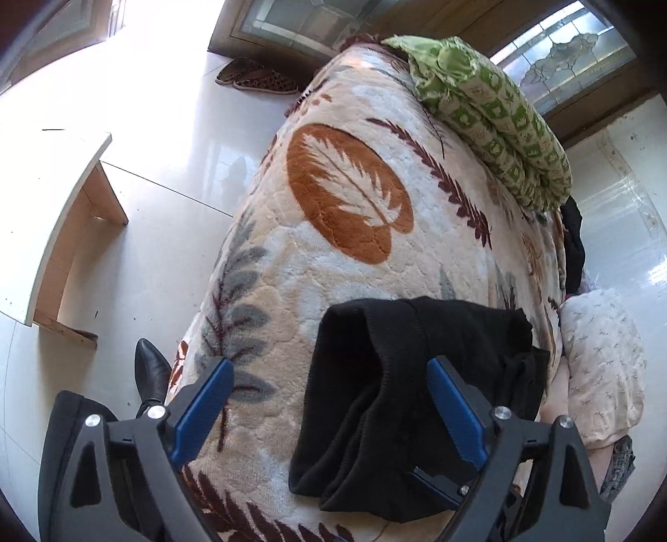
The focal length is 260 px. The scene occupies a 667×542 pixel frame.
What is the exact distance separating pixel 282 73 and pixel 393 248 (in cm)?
108.1

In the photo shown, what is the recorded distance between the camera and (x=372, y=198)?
20.2cm

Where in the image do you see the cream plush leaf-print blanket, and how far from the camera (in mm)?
(334, 259), 171 mm

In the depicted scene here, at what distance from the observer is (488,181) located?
0.36 metres

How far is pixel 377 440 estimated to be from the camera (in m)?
0.10

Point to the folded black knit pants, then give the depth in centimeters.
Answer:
(417,375), 11.7 centimeters

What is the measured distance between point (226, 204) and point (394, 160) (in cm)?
48.7

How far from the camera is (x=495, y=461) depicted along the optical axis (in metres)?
0.04

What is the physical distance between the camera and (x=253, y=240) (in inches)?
6.47

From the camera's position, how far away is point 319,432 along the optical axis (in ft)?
0.39

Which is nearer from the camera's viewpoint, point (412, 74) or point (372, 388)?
point (372, 388)

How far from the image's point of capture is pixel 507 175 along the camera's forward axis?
400mm

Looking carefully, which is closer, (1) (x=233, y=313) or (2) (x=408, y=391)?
(2) (x=408, y=391)

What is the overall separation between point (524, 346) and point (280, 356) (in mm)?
307

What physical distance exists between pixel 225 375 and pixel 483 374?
0.20 metres

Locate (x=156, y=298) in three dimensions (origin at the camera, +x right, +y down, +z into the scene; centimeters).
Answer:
(-36.0, 2.5, 44.6)

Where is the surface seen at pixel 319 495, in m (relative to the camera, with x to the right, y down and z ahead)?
(-0.006, 0.119, 0.109)

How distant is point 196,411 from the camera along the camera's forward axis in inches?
2.84

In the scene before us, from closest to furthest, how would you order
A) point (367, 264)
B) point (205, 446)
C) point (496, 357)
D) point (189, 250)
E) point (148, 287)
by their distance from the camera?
point (205, 446) < point (367, 264) < point (496, 357) < point (148, 287) < point (189, 250)
